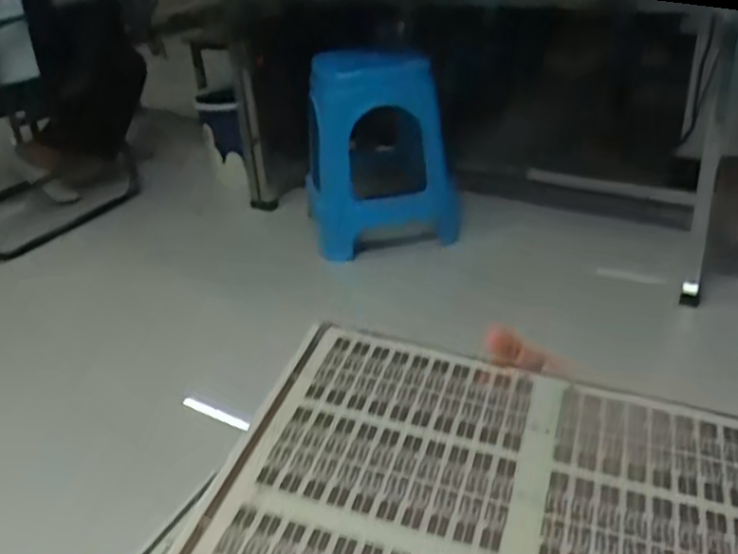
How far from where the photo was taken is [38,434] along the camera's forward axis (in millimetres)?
2046

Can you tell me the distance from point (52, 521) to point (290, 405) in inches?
79.63

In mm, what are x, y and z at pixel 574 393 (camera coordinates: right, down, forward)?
(109, 62, 395)

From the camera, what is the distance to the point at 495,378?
0.405m

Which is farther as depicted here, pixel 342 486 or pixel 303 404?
pixel 303 404

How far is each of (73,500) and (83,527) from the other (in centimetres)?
8.5

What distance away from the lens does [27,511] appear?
2.078 m

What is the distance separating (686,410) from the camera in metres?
0.386

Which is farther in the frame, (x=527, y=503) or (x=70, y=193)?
(x=70, y=193)

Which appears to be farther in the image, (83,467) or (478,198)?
(83,467)

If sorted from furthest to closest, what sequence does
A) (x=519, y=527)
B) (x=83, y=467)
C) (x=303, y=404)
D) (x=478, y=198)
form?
(x=83, y=467)
(x=478, y=198)
(x=303, y=404)
(x=519, y=527)

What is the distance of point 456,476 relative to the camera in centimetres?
34.7

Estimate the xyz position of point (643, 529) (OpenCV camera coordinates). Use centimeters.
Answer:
(12.0, 11.0, 32.6)

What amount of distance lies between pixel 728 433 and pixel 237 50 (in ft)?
5.905

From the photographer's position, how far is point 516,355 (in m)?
0.406

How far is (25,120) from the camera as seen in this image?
2.247 m

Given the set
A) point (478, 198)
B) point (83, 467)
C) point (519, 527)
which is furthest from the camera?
point (83, 467)

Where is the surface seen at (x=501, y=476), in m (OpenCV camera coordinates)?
(0.062, 0.093, 0.347)

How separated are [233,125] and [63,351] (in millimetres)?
757

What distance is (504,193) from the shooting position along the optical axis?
191.5cm

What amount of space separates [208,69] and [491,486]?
2.619 meters

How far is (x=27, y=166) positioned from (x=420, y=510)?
2086 mm

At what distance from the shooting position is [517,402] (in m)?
0.388
